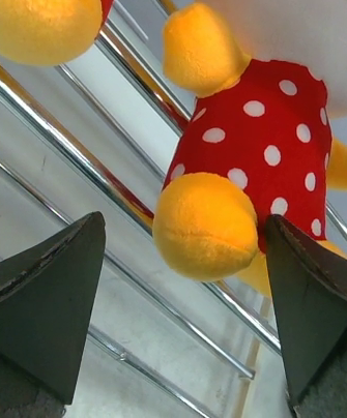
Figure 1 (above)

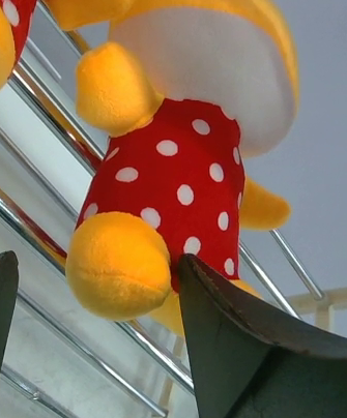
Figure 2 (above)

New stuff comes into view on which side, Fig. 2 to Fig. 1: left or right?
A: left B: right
A
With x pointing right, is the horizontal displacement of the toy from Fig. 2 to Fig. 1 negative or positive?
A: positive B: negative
A
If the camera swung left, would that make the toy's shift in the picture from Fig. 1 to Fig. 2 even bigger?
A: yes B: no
B
